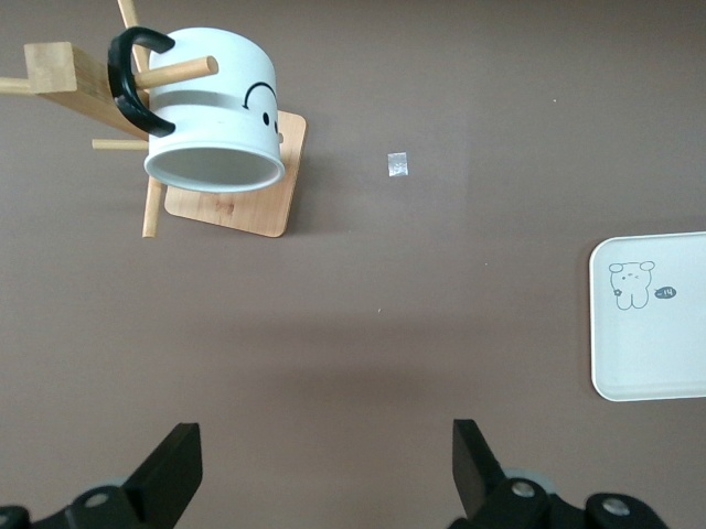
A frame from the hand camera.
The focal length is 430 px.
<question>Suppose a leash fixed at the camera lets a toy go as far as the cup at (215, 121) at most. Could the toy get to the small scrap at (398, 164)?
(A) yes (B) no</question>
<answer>(B) no</answer>
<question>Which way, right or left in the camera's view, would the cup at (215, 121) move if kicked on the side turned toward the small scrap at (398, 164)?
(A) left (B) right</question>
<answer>(A) left</answer>
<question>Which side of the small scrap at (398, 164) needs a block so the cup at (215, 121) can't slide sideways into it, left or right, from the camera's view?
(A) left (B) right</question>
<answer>(A) left</answer>
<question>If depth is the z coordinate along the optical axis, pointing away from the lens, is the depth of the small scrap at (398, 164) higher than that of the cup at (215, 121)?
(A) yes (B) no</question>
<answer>(A) yes</answer>
